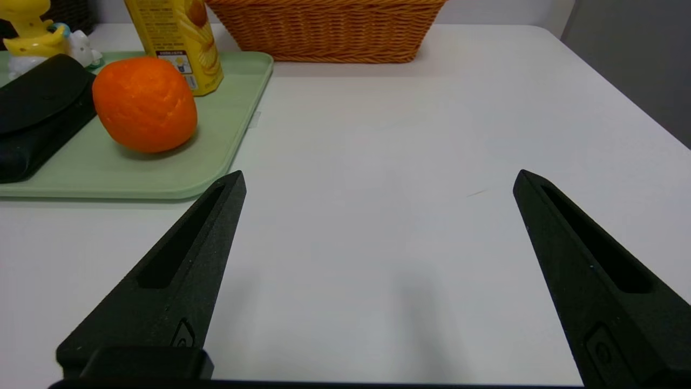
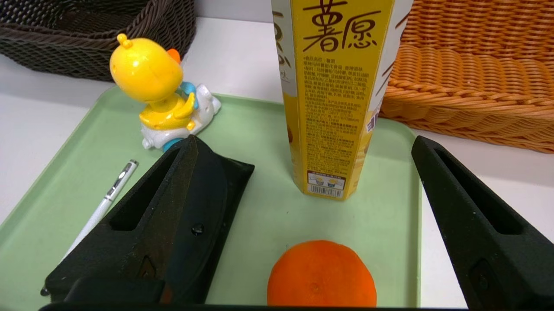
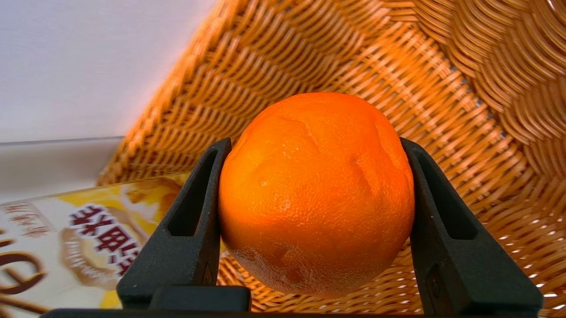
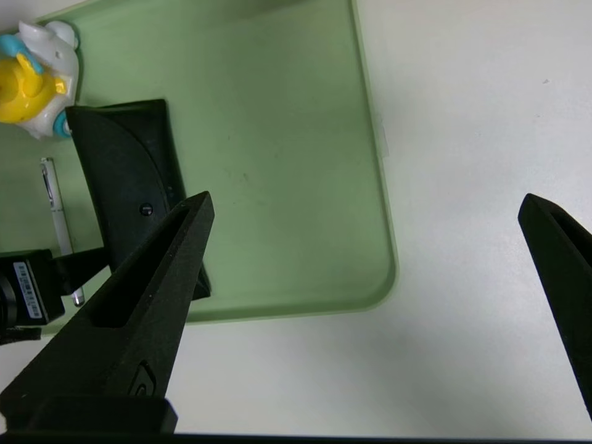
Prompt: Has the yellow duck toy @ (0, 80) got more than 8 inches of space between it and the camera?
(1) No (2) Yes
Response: 2

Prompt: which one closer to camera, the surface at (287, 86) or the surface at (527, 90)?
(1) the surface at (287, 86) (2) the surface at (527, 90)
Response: 2

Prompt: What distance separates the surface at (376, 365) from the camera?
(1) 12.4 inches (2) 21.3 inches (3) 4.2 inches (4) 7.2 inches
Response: 1

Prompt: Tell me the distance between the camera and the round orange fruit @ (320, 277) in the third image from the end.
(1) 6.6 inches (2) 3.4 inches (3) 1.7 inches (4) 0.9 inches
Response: 1

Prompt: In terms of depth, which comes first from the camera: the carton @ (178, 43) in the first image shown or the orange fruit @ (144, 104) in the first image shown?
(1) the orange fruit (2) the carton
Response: 1

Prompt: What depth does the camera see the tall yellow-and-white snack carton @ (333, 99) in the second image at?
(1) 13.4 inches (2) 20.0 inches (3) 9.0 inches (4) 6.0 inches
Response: 4

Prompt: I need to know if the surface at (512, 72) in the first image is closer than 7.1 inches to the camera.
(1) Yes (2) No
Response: 2

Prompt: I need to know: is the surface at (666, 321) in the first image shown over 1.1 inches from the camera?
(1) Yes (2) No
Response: 1

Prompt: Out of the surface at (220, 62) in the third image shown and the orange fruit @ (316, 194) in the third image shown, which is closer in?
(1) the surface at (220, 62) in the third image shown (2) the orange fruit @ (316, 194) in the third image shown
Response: 2

